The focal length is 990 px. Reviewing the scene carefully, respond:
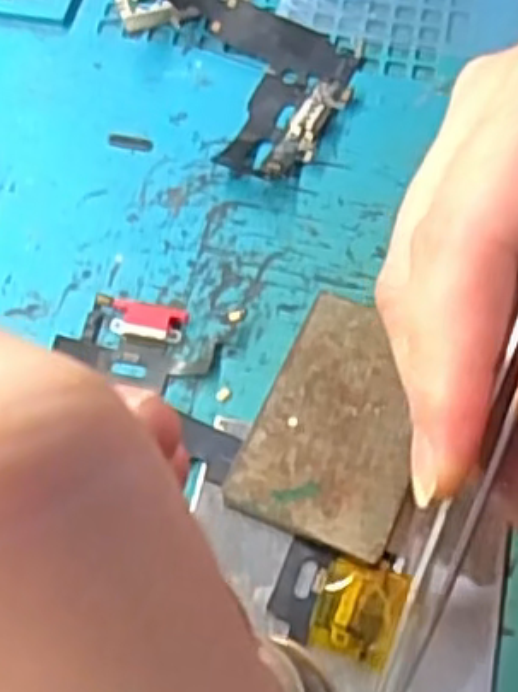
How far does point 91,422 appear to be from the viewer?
0.070m

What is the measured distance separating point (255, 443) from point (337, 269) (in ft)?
0.180

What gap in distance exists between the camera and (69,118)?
0.277m

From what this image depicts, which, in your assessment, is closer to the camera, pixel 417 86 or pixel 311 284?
pixel 311 284

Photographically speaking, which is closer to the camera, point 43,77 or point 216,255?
point 216,255

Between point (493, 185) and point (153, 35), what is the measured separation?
0.152 metres

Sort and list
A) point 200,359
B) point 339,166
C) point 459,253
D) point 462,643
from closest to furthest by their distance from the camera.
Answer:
point 459,253, point 462,643, point 200,359, point 339,166

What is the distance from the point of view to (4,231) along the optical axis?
0.258 meters

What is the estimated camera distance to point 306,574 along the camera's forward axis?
0.705ft

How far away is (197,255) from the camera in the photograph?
25.6 centimetres

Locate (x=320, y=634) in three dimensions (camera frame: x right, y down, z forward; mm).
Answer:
(12, 59, 210)

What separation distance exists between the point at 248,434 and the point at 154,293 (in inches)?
1.83

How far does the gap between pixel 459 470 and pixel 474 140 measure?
62 millimetres

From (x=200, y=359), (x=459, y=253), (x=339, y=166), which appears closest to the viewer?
(x=459, y=253)

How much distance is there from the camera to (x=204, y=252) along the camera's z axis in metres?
0.256

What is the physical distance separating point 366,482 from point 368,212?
7.7 cm

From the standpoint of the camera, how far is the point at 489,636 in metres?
0.211

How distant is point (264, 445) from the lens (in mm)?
226

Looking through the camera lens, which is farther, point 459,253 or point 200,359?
point 200,359

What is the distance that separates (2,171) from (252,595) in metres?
0.134

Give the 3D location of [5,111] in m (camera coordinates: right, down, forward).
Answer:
(-0.073, -0.068, 0.278)

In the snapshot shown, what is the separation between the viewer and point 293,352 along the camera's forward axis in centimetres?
24.0

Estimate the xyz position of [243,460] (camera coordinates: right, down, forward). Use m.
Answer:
(-0.004, 0.025, 0.225)
